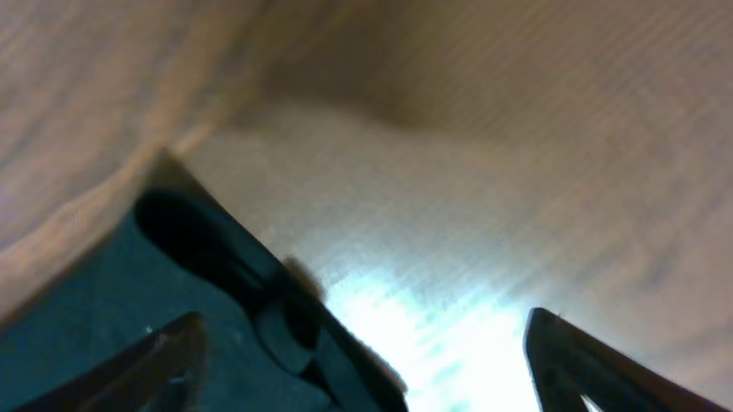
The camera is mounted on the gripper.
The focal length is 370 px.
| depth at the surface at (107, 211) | 177 mm |
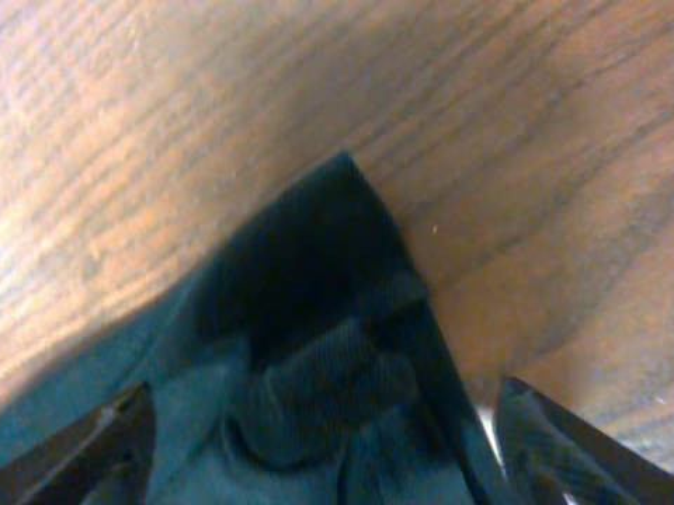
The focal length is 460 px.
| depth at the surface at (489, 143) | 112 mm |
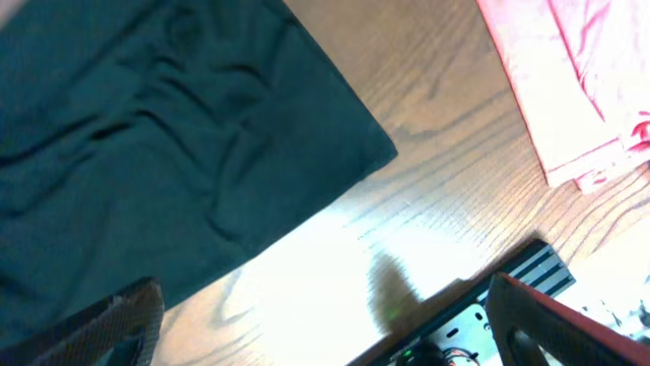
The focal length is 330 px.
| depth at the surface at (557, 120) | 357 mm |
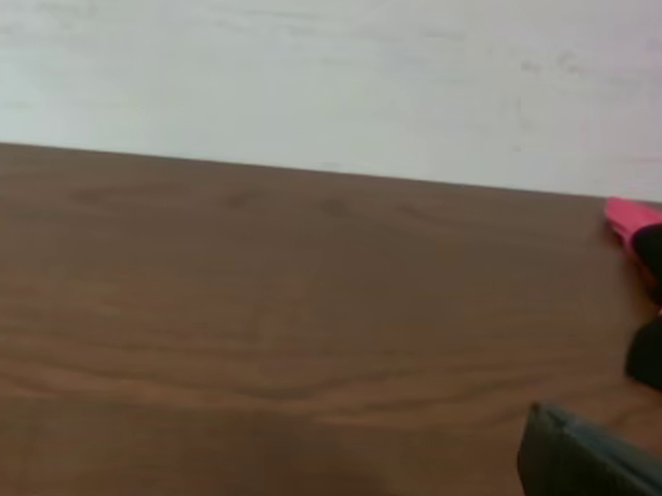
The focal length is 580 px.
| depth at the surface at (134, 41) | 526 mm |
